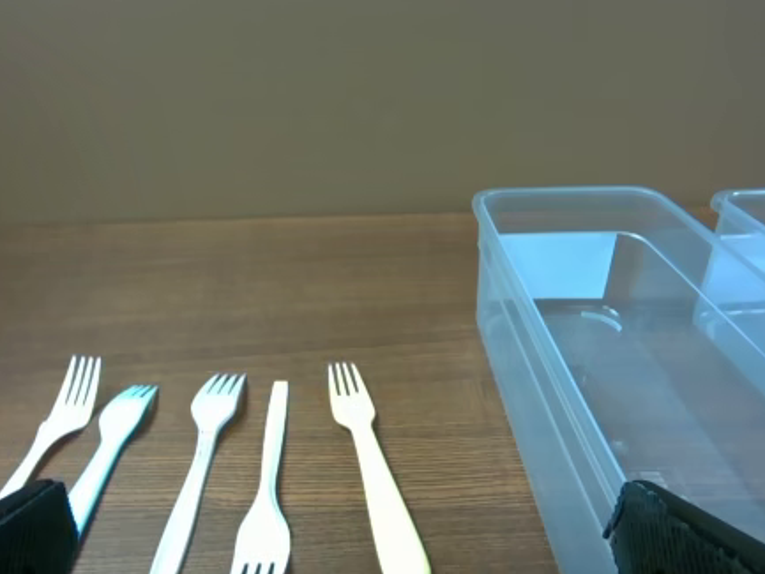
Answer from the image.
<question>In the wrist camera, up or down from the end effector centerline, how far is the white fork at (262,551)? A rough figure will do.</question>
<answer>6 in down in the tool frame.</answer>
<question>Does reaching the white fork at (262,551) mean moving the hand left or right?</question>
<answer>Looks like left.</answer>
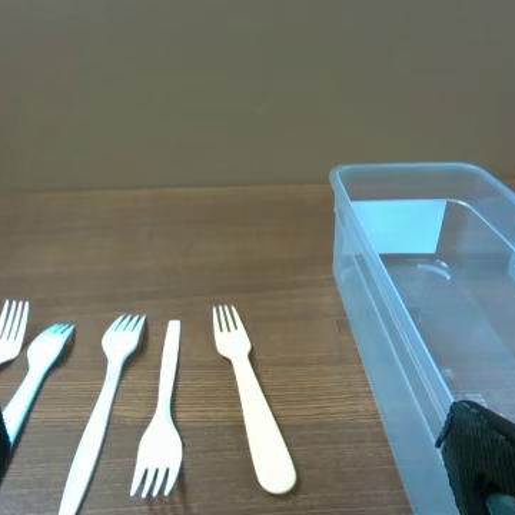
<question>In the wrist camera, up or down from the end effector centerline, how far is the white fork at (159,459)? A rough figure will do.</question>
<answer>6 in down in the tool frame.</answer>
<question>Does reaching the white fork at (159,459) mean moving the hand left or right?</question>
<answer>Looks like left.</answer>
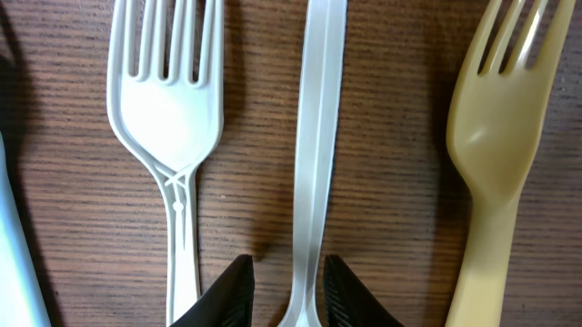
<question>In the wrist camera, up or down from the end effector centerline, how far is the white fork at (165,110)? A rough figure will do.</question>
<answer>2 in up in the tool frame.</answer>
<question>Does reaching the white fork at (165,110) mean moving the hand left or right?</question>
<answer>Looks like left.</answer>
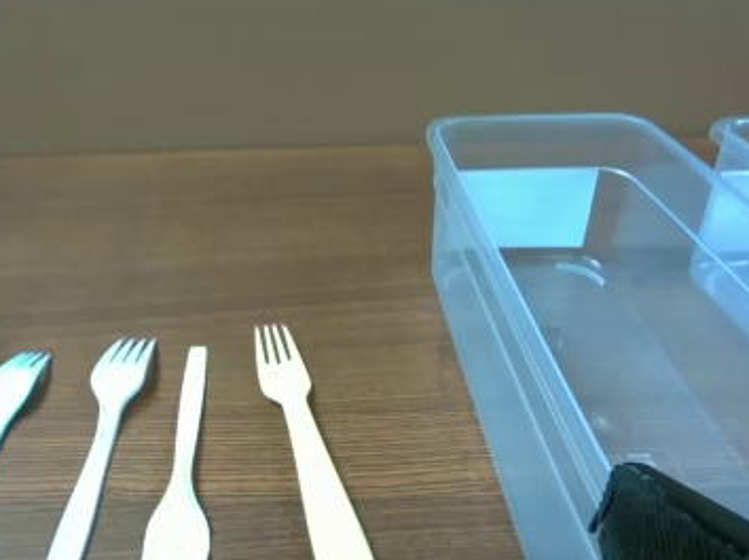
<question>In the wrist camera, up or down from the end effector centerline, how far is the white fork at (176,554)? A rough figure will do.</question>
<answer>6 in down in the tool frame.</answer>
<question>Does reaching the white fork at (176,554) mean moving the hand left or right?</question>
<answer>Looks like left.</answer>
